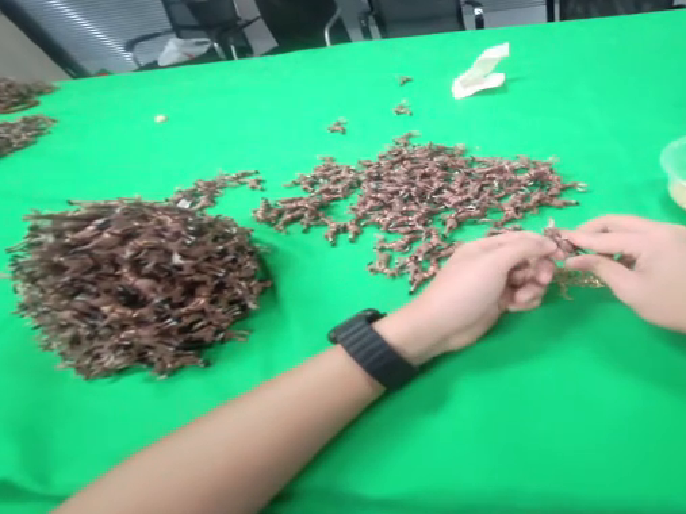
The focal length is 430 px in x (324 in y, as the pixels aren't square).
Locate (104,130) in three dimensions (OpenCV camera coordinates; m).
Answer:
(-0.428, -0.325, 0.938)

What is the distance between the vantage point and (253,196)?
23.32 inches

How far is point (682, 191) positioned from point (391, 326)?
1.022ft

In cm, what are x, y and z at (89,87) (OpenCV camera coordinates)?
(-59.1, -55.5, 119.8)

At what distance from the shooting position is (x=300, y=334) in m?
0.400

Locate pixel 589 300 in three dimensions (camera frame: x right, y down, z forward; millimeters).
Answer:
(192, 51, 314)

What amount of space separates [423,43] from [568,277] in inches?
33.92

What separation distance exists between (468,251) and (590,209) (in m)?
0.175

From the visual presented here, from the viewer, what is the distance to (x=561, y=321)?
0.311 m

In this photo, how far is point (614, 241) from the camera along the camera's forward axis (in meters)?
0.260

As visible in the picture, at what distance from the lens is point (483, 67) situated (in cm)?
64.2

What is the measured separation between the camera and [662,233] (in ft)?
0.764

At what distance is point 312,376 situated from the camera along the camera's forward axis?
0.970 feet

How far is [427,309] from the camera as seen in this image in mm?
293

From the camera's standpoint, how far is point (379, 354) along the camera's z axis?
293mm

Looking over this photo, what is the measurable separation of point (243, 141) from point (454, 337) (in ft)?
1.924
